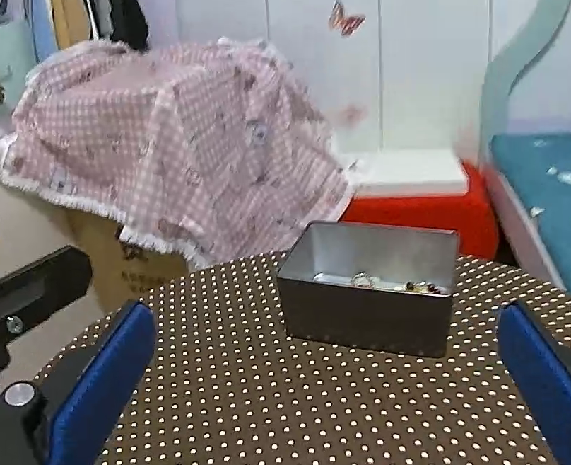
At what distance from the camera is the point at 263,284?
1.512 feet

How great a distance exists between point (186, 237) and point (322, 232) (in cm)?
59.5

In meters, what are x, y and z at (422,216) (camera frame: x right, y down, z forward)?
(0.430, -0.045, 1.324)

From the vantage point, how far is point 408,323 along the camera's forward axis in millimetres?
329

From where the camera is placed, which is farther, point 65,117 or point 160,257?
point 160,257

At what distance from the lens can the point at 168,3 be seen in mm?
1382

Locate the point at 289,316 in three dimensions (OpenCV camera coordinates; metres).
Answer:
(0.003, 0.072, 0.374)

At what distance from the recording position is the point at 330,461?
27.3 centimetres

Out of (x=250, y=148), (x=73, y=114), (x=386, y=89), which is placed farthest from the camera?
(x=386, y=89)

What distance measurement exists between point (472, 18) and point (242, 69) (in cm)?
83.1

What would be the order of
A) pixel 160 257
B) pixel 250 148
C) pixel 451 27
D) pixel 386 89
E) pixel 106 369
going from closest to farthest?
pixel 106 369 → pixel 160 257 → pixel 250 148 → pixel 451 27 → pixel 386 89

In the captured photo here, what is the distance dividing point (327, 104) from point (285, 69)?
0.31 metres

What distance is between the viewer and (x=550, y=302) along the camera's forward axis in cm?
36.4

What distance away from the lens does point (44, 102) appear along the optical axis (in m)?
0.99

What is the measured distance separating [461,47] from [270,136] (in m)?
0.76

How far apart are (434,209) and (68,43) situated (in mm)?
1210

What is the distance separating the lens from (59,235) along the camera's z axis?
3.591ft

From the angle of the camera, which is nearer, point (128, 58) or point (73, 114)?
point (73, 114)

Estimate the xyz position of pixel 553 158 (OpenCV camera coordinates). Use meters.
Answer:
(0.890, -0.229, 1.242)

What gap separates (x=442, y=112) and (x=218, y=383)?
1.41 metres

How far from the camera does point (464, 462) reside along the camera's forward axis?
251 millimetres

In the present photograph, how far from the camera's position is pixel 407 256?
1.331 ft

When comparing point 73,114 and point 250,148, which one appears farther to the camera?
point 250,148
